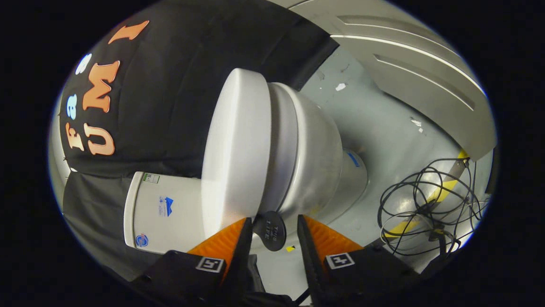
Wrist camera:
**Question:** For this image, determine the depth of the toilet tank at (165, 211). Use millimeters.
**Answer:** Around 391 mm.

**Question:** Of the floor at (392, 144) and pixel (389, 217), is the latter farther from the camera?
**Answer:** No.

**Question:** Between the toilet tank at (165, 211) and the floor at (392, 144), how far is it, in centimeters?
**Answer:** Around 94.7 cm.

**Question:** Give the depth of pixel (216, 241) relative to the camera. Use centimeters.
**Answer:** Around 9.0 cm.

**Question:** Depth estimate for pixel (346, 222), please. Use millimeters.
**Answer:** Around 592 mm.

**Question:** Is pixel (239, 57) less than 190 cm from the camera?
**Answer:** Yes.

